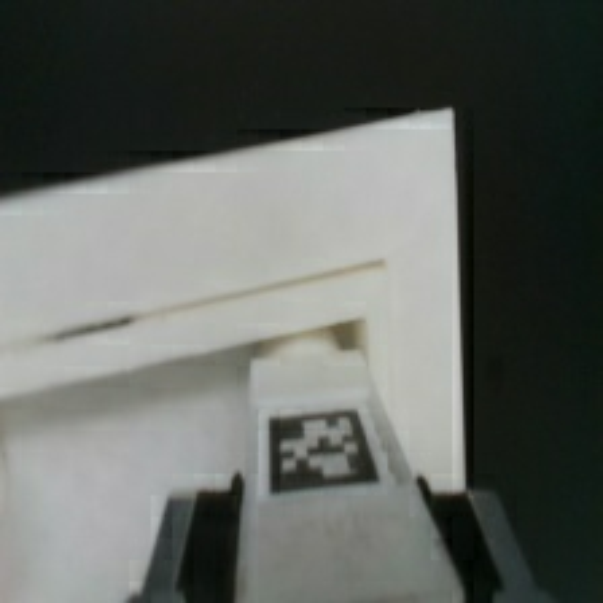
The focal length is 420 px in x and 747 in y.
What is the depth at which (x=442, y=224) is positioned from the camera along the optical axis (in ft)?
0.378

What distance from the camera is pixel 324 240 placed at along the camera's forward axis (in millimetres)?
114

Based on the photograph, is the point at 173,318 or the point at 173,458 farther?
the point at 173,458

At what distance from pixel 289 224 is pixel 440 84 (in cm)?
6.1

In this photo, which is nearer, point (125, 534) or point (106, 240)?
point (106, 240)

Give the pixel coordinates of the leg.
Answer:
(327,445)

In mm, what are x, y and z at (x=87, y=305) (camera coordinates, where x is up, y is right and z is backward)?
(-1, -58, -113)

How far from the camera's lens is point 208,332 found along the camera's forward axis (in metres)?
0.116

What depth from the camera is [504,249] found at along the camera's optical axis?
0.147 meters

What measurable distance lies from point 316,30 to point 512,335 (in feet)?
0.296

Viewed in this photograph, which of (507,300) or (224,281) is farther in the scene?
(507,300)

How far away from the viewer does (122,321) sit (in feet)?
0.377

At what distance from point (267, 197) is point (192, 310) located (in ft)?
0.088

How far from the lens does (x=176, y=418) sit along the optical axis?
0.472ft

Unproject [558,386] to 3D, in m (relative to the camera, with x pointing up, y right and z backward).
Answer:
(-0.018, 0.091, -0.154)

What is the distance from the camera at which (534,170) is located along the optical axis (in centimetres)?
14.4

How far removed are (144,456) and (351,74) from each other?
3.91 inches

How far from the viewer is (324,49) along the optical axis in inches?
5.30
